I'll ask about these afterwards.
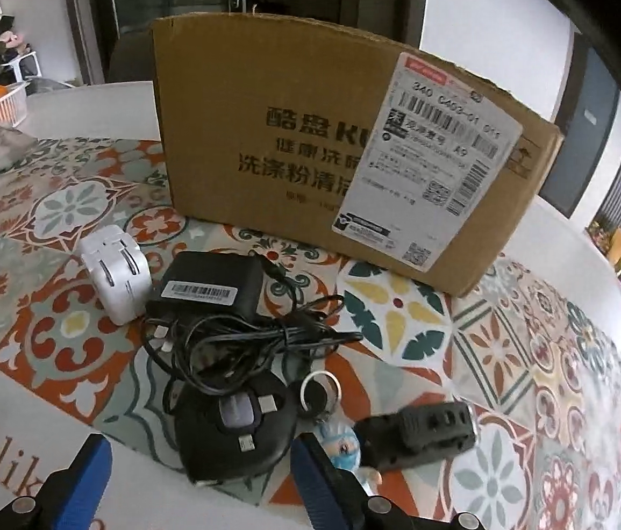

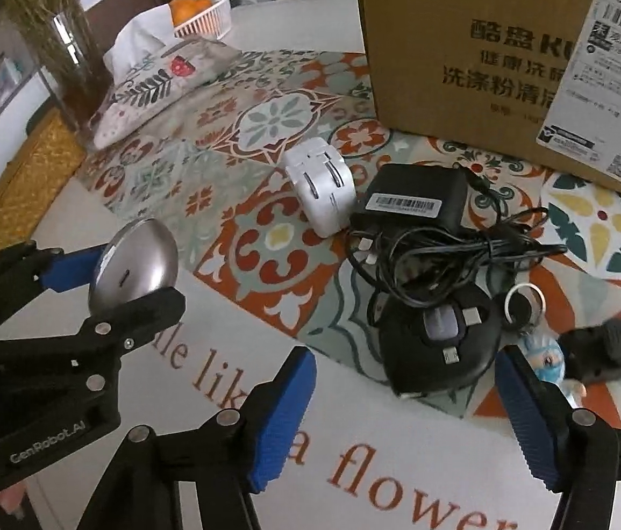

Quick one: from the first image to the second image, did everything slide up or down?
up
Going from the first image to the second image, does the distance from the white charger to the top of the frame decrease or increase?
decrease
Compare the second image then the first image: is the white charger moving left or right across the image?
left
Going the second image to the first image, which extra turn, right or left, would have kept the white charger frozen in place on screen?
left
